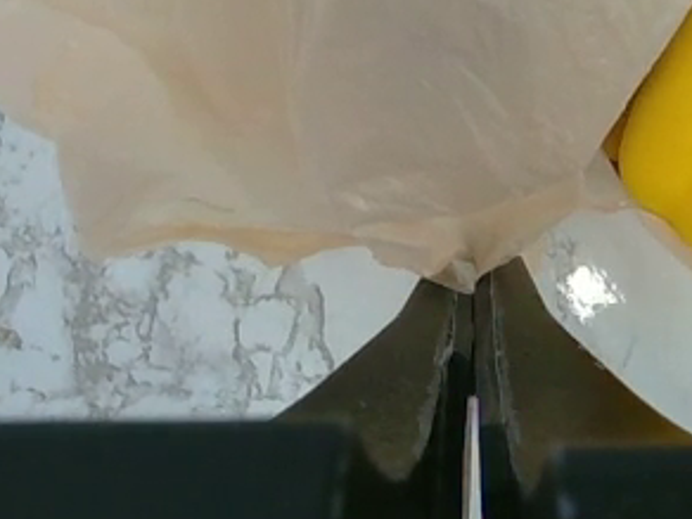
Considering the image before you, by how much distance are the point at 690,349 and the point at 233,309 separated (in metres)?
0.137

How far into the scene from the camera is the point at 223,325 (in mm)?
278

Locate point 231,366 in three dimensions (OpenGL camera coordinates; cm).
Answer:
(-3.2, -3.0, -27.7)

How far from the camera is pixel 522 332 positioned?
0.103 meters

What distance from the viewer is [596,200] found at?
271mm

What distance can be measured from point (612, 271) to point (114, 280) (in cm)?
14.6

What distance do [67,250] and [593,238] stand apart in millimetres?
154

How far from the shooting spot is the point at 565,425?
76 mm

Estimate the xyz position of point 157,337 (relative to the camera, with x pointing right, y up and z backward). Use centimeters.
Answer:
(-5.2, -2.1, -27.8)

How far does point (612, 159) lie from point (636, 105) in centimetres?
2.0

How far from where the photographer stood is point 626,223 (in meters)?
0.279

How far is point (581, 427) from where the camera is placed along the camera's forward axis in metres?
0.076

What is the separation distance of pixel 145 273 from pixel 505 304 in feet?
0.596

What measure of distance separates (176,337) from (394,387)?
192mm

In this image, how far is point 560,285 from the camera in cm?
27.7

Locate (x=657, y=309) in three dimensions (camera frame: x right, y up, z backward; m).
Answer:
(0.095, -0.016, -0.277)

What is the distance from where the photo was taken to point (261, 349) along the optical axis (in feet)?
0.909

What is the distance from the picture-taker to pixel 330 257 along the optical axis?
27.9cm
